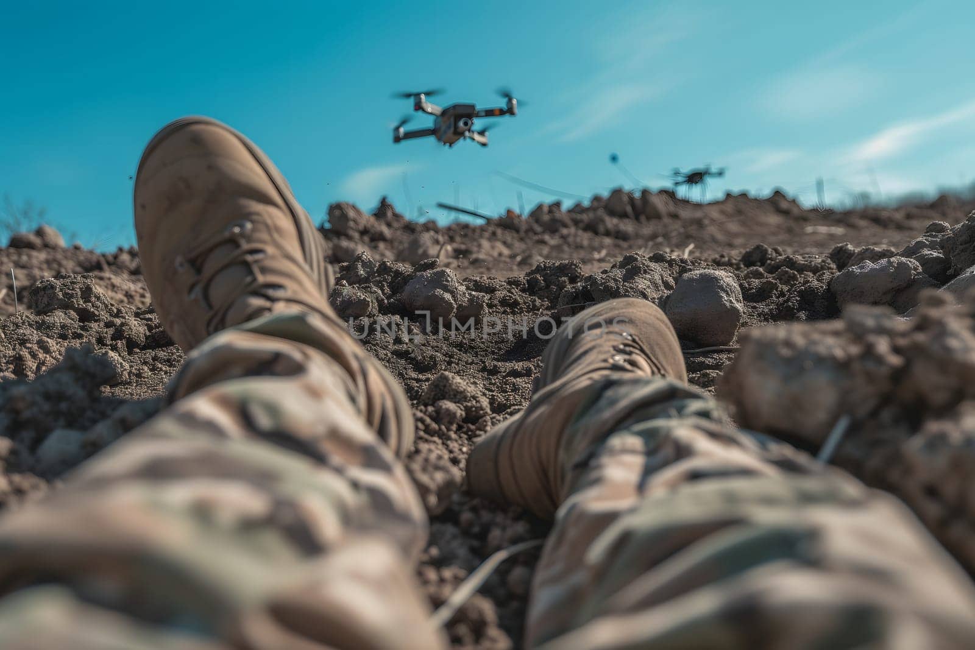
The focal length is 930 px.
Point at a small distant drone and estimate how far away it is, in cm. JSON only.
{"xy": [451, 118], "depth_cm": 216.7}
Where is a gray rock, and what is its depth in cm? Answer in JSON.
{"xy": [882, 284], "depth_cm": 98.9}
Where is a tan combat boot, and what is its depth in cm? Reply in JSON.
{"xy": [242, 254], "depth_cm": 69.9}
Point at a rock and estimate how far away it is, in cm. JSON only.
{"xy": [619, 284], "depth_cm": 99.5}
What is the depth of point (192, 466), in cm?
44.2
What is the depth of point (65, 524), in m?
0.413
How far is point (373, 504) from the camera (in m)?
0.462
